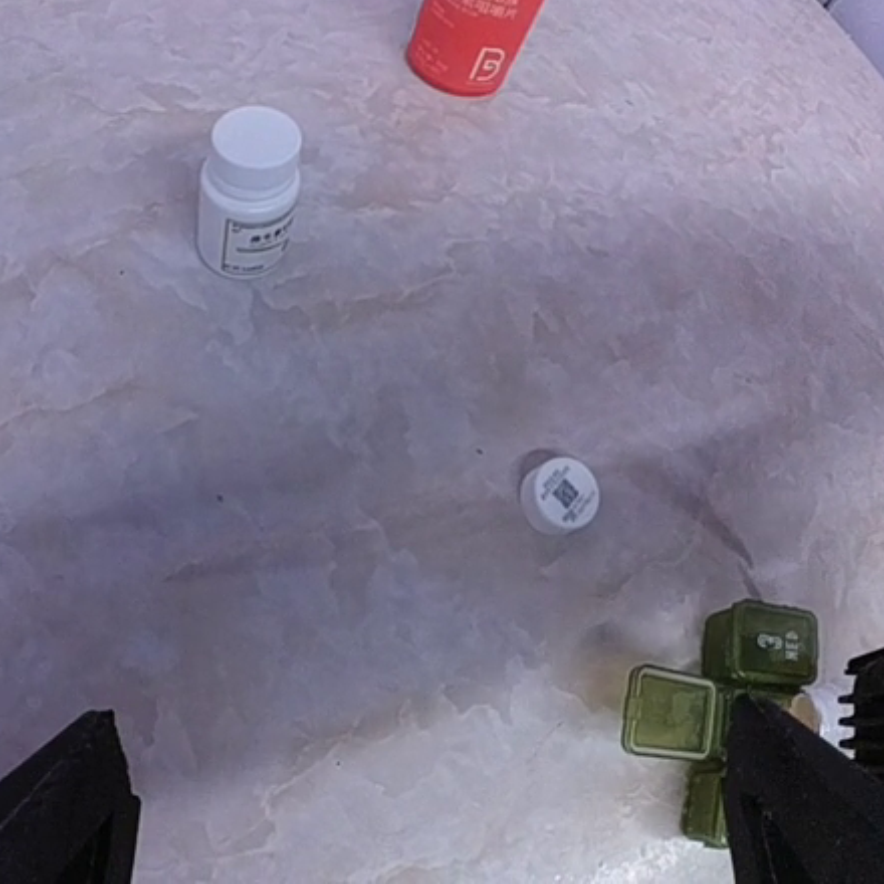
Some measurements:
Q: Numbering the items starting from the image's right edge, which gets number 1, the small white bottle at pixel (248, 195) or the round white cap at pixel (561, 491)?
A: The round white cap.
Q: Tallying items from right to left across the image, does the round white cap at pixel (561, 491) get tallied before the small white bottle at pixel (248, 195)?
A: Yes.
